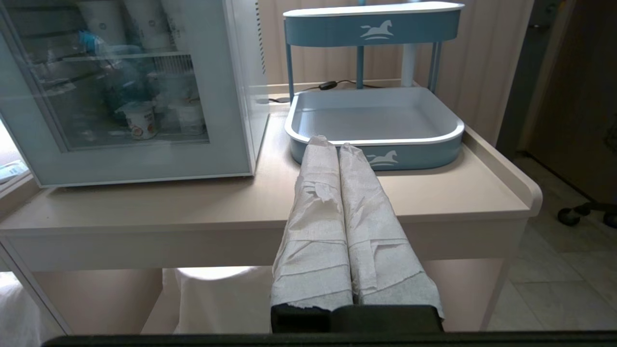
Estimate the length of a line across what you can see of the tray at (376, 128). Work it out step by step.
Actual span ~ 33.0 cm
Edges: (286, 132), (464, 126)
Span in the image = sqrt((464 - 286)**2 + (132 - 126)**2) = 178 px
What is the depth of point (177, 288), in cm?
78.0
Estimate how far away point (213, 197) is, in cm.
51.7
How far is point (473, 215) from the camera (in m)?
0.46
